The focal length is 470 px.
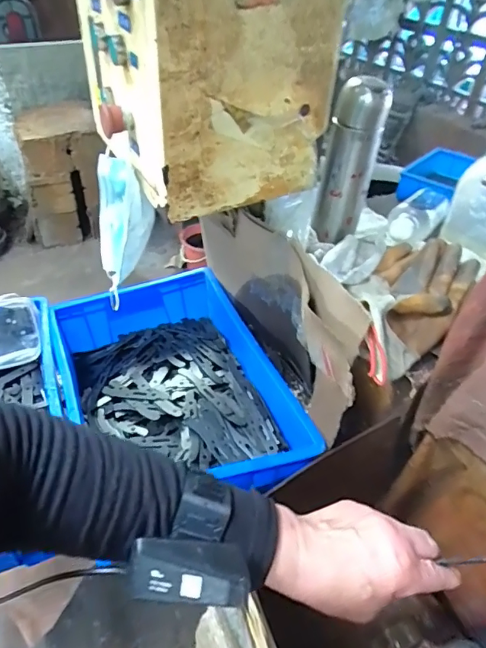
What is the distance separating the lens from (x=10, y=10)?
210.8 cm

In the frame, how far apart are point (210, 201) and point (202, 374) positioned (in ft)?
1.176

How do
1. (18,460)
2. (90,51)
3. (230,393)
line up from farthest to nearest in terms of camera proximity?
(230,393), (90,51), (18,460)

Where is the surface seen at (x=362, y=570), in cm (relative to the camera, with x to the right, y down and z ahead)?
(8.3, 17.2, 35.4)

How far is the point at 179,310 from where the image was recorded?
2.905 feet

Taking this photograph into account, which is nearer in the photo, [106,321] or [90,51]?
[90,51]

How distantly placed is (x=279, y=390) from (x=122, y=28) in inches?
20.00

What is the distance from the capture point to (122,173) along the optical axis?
1.803 feet

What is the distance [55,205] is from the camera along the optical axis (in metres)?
2.030

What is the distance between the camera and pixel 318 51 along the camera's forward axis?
45.3cm

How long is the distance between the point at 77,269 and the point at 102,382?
1400 mm

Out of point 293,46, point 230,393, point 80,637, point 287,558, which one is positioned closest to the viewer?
point 287,558

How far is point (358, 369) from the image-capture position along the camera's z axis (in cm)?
59.0

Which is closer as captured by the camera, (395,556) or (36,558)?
(395,556)

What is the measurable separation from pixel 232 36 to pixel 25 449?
379 millimetres

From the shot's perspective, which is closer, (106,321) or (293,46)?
(293,46)

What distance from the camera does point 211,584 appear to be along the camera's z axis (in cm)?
29.0

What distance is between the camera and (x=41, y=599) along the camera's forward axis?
100.5 cm

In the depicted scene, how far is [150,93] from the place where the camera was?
20.52 inches

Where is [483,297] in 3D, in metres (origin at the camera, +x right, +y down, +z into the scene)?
(0.241, -0.028, 0.482)

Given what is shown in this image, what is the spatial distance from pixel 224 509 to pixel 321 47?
43.3 cm

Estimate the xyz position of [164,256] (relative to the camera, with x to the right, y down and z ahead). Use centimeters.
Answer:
(-40.1, -34.6, 234.6)

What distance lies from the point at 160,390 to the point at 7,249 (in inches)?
67.90
